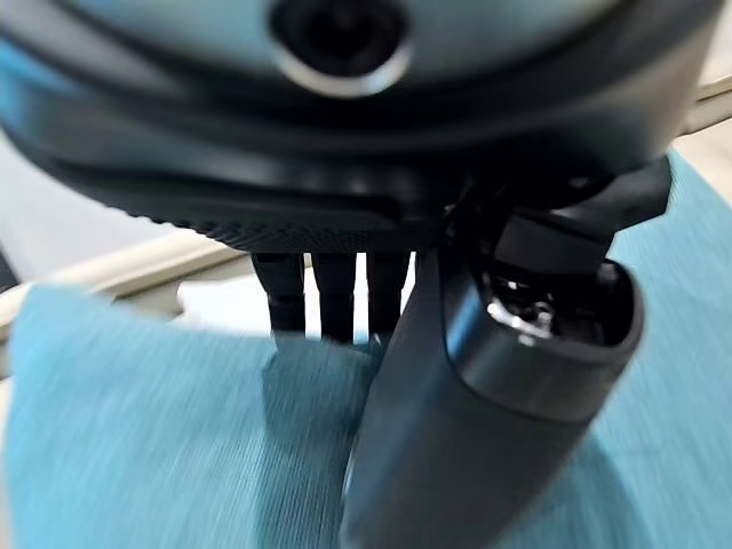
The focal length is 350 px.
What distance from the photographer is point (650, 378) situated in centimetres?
12.9

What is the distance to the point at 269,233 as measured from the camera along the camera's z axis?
76 mm

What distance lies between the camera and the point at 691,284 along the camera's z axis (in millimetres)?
150

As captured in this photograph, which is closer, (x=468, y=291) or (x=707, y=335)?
(x=468, y=291)

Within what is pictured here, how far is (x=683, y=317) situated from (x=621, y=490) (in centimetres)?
7.8

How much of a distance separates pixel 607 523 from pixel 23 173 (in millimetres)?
308

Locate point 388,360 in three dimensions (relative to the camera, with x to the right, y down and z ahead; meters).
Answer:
(0.001, 0.019, 0.088)

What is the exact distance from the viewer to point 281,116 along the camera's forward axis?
0.168 ft

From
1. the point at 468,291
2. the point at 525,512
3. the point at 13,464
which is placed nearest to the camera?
the point at 468,291

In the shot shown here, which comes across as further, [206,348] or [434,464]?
[206,348]

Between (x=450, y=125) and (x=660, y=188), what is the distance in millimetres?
41

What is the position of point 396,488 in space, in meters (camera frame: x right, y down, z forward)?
(0.003, 0.047, 0.081)

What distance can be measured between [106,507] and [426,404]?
0.113 m

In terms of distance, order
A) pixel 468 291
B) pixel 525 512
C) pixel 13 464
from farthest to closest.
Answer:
pixel 13 464 > pixel 525 512 > pixel 468 291

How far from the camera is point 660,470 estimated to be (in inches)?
4.43

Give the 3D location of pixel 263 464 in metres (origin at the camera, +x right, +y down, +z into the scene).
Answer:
(-0.040, 0.059, 0.116)

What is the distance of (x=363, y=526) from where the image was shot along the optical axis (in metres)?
0.084

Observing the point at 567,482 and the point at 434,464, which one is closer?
the point at 434,464

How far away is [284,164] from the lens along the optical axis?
2.26 inches

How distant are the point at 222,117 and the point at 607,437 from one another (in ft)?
0.469

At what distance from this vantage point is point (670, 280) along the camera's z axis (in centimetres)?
15.1

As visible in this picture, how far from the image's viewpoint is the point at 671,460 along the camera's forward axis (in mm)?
114

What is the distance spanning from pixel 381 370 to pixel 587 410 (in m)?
0.048
